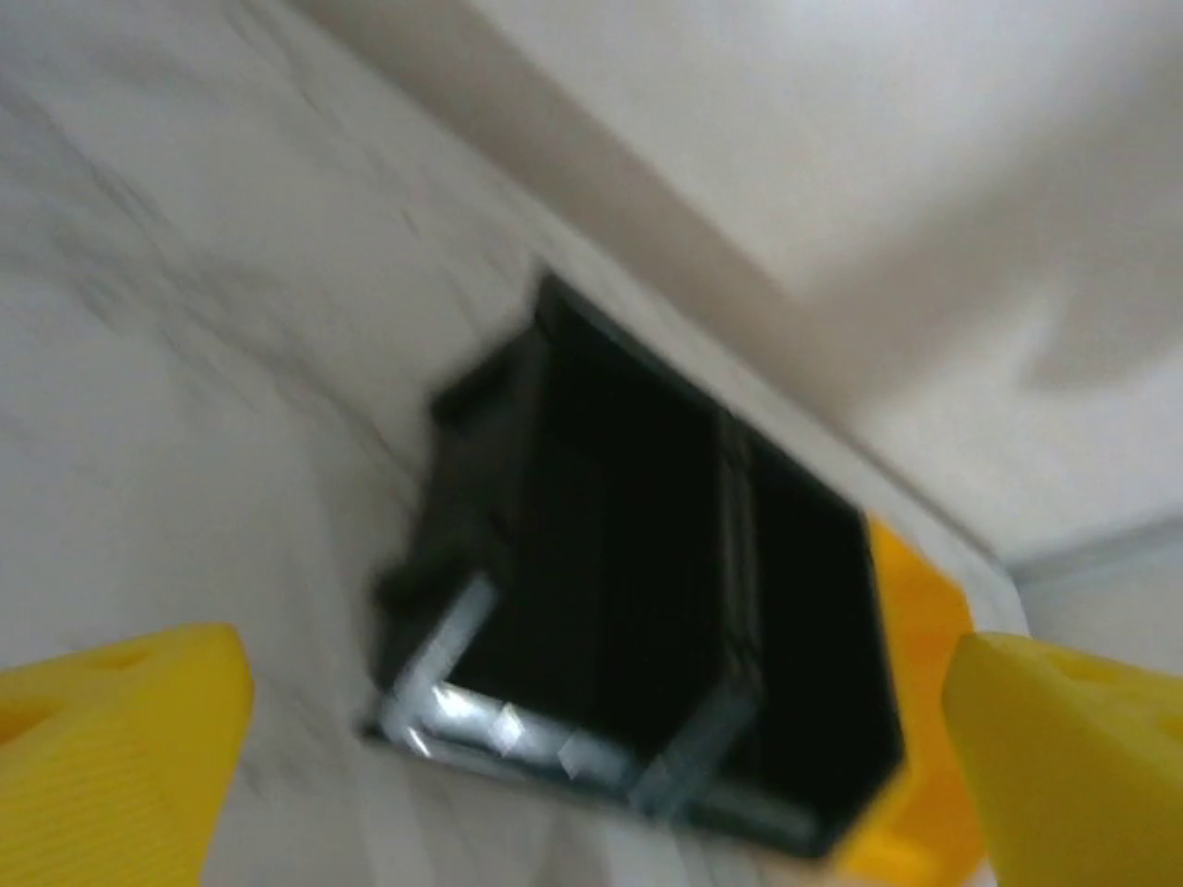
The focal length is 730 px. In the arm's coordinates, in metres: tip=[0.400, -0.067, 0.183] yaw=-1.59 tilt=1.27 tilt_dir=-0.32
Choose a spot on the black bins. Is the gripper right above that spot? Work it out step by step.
Black bins: pixel (647, 592)
Spot straight below the gripper: (168, 811)
Offset right in the image ≈ 0.158 m
Offset up in the image ≈ 0.104 m
Image right, in the arm's axes = (cos(yaw), sin(yaw)) = (cos(-1.59), sin(-1.59)) = (-0.019, -1.000)
Image up, in the arm's axes = (-sin(yaw), cos(yaw)) = (1.000, -0.019)
Move = offset right * image right + offset up * image up = 0.158 * (-0.019, -1.000) + 0.104 * (1.000, -0.019) = (0.101, -0.160) m
New position = tip + move = (0.400, -0.067) + (0.101, -0.160) = (0.501, -0.227) m
Length of the move = sqrt(0.101^2 + (-0.160)^2) = 0.189 m
Lined up (within 0.02 m)? 0.189 >= 0.02, so no
